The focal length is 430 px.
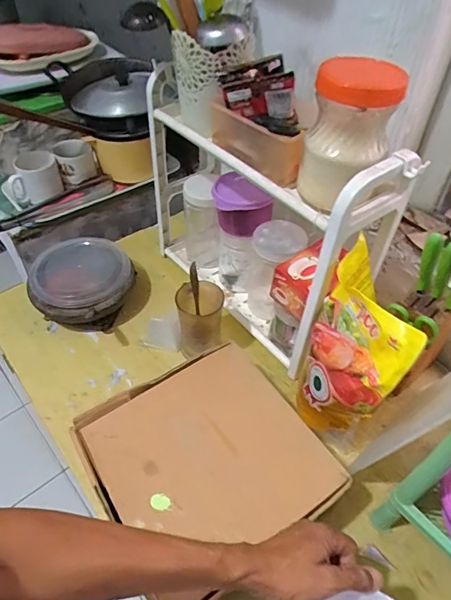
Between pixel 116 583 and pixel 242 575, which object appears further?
pixel 242 575

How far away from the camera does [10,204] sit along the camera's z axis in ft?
3.126

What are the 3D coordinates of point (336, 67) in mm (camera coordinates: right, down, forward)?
(122, -254, 474)

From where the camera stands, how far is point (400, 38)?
0.609 metres

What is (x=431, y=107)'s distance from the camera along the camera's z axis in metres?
0.685

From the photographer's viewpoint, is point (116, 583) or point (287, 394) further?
point (287, 394)

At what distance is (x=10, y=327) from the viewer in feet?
2.622

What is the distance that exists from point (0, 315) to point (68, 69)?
2.114 ft

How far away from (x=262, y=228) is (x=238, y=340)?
0.667ft

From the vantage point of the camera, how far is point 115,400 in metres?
0.600

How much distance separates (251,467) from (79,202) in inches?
26.75

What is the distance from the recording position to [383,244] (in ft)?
2.072

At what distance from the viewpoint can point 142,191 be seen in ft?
3.403

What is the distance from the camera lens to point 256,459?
1.823 ft

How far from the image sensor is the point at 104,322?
793mm

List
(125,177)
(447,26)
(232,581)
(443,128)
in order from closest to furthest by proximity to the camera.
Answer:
(232,581) < (447,26) < (443,128) < (125,177)

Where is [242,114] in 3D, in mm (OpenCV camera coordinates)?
(24, -250, 584)

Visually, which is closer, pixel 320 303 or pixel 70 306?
pixel 320 303

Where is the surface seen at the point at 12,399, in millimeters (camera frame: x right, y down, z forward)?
(-760, 354, 1544)

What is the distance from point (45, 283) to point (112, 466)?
394 millimetres

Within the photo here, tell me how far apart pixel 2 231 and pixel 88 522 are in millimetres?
709

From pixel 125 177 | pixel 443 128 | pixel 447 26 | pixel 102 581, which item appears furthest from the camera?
pixel 125 177

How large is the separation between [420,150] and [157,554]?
2.363ft
